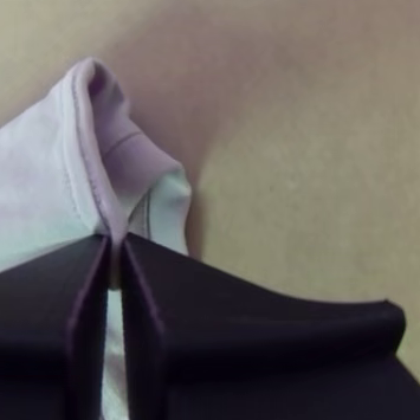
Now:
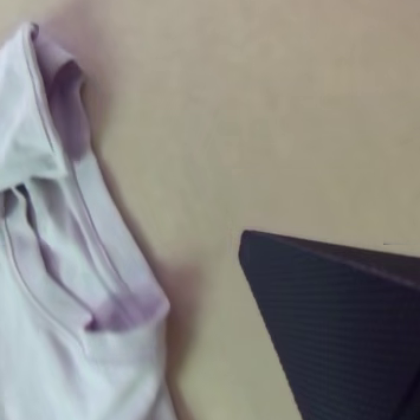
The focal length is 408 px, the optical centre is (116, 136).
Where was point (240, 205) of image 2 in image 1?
hidden
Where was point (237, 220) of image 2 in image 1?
out of view
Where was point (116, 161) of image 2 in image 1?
hidden
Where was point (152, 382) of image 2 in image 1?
out of view
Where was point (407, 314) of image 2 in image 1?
on the gripper
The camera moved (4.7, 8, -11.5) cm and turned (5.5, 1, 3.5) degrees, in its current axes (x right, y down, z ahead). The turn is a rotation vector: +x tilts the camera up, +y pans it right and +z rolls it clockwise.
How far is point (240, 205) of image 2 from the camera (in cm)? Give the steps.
Same point in image 1: hidden, so can't triangulate
Estimated depth: about 21.7 cm
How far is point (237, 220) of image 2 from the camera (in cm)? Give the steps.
Same point in image 1: out of view, so can't triangulate
Estimated depth: about 21.6 cm
